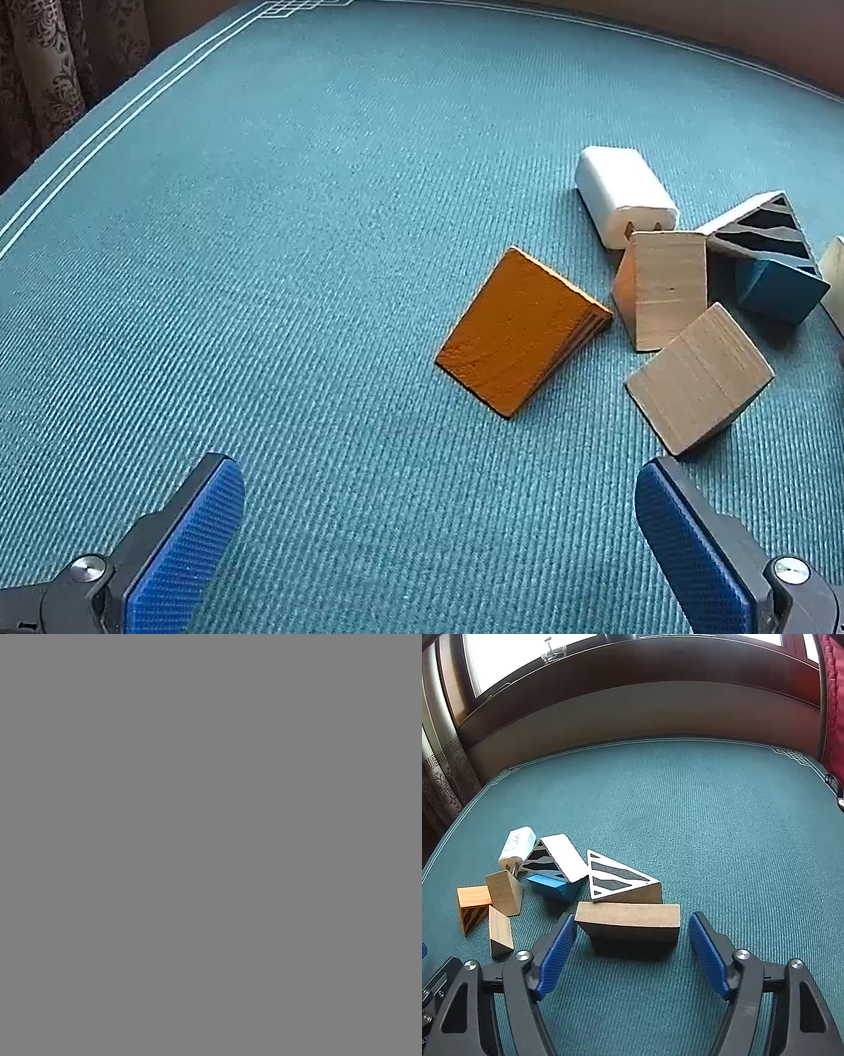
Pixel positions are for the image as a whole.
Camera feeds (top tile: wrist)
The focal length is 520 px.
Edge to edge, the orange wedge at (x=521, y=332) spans 3 cm.
